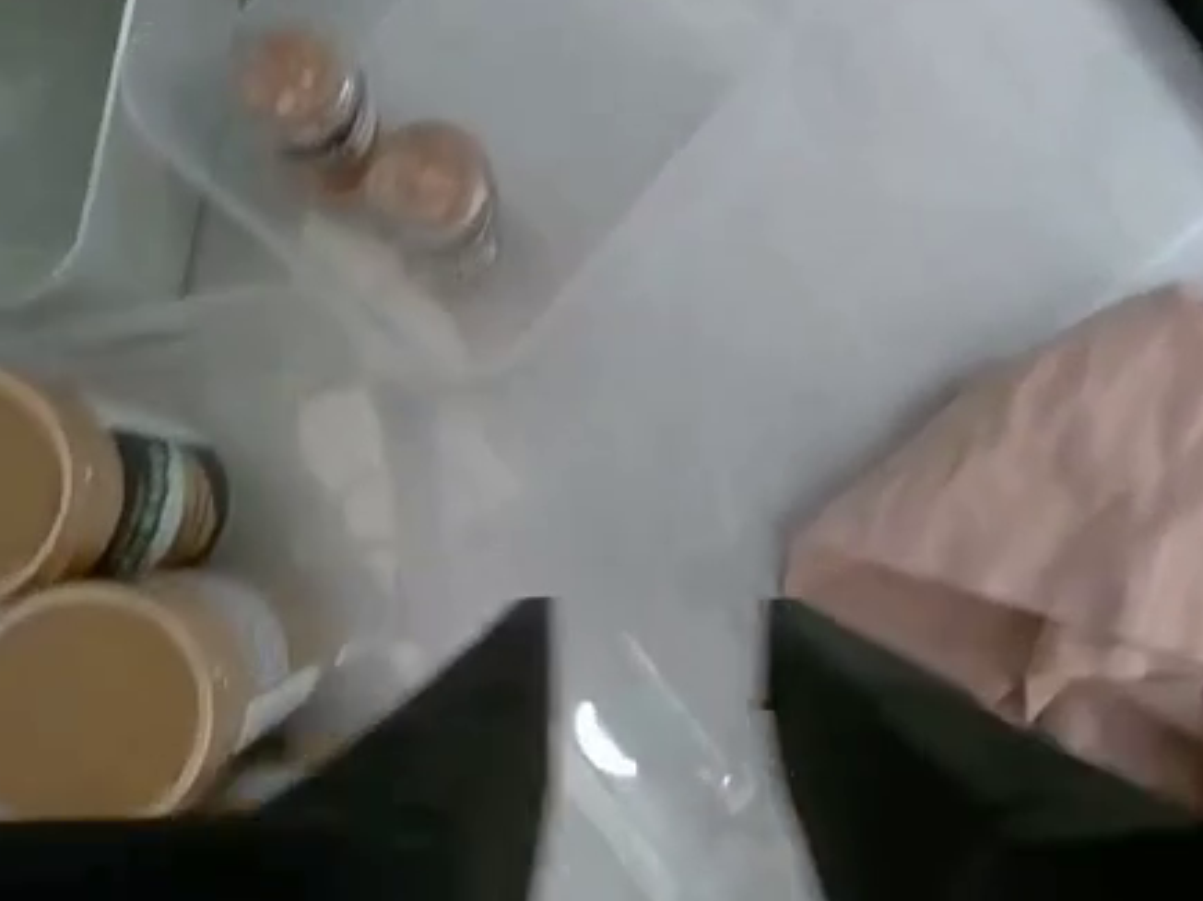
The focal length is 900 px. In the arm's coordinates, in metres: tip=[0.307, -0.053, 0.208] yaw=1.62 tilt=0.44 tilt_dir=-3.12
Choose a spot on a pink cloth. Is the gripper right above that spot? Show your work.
Pink cloth: at (1151, 534)
Going straight down, the gripper lands at: (610, 578)
Gap right in the image: about 0.159 m
Gap up in the image: about 0.014 m
Image right, in the arm's axes = (cos(yaw), sin(yaw)) = (cos(1.62), sin(1.62)) = (-0.049, 0.999)
Image up, in the arm's axes = (-sin(yaw), cos(yaw)) = (-0.999, -0.049)
Move = gap right * image right + gap up * image up = 0.159 * (-0.049, 0.999) + 0.014 * (-0.999, -0.049) = (-0.022, 0.158) m
Goal = tip + move = (0.307, -0.053) + (-0.022, 0.158) = (0.285, 0.105) m
Distance to move = sqrt((-0.022)^2 + 0.158^2) = 0.160 m
Lined up (within 0.02 m)? 0.160 >= 0.02, so no
